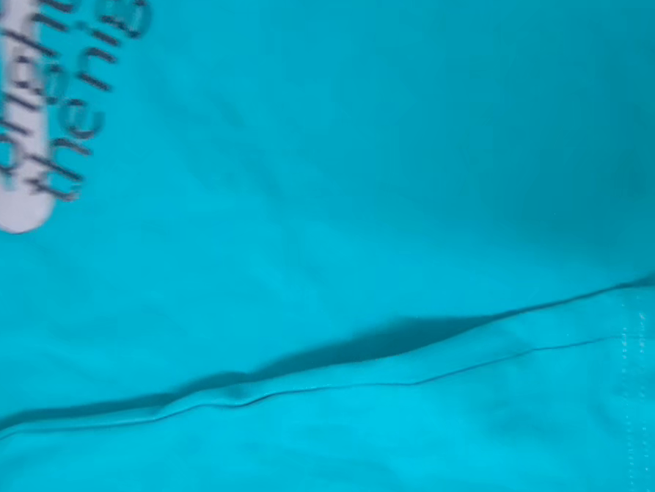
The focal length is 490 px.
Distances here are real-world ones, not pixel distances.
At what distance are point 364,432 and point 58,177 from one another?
139mm

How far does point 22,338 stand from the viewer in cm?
20.5

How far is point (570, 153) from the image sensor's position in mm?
170

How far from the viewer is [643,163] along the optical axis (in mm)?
166

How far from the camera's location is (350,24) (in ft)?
0.582

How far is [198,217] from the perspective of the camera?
0.628 ft

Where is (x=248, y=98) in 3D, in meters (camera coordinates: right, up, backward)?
(-0.025, 0.048, -0.185)

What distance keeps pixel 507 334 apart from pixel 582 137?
0.244ft

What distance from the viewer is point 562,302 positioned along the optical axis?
17.5 cm

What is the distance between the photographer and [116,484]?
0.206 metres

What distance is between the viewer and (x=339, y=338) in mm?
188

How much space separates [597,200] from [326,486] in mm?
147

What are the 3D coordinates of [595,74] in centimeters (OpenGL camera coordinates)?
(9.7, 5.9, -16.6)

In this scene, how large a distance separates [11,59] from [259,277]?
0.107 metres

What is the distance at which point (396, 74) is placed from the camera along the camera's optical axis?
17.7 cm

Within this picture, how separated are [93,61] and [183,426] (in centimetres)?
12.5

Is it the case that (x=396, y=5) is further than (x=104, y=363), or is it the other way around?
(x=104, y=363)

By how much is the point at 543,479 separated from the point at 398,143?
0.446 feet

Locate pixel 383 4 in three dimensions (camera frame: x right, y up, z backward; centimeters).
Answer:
(2.1, 7.9, -17.5)
